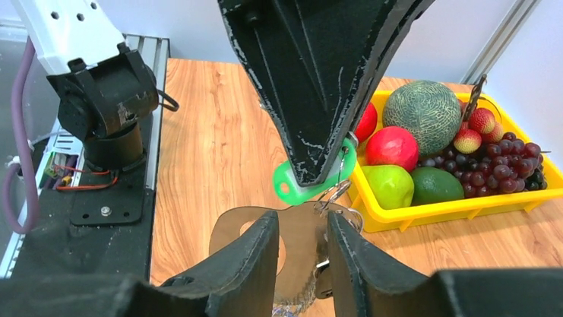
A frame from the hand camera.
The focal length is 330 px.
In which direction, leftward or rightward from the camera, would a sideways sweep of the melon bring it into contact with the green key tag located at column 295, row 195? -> leftward
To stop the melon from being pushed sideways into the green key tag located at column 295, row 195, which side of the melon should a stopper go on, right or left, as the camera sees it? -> left
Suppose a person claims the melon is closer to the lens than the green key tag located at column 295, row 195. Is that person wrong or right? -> wrong
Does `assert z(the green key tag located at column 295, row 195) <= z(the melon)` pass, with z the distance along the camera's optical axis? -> yes
